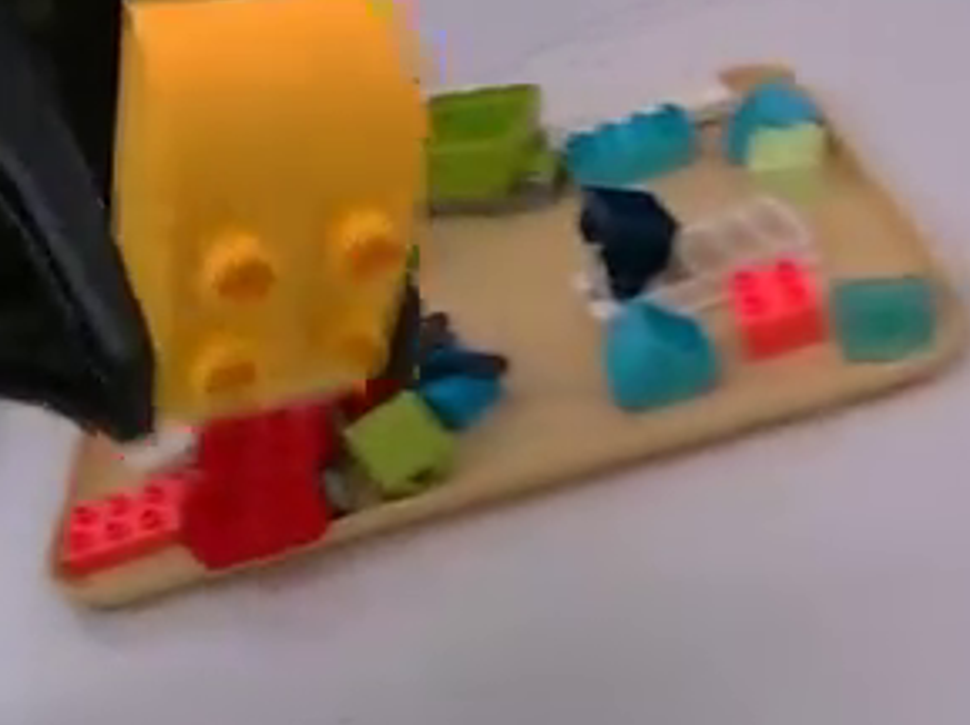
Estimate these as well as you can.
To get the small yellow plastic block at 273,105 sliding toward the toy, which side of it do I hit, right or left, camera view? -> left
If the box drawn around the small yellow plastic block at 273,105 is expanded until it covers the toy too, which vertical edge of the box stays where it was, the right or left one? -> left
With only the camera's flash as light, would the toy receive more flash light than the small yellow plastic block at 273,105? -> no
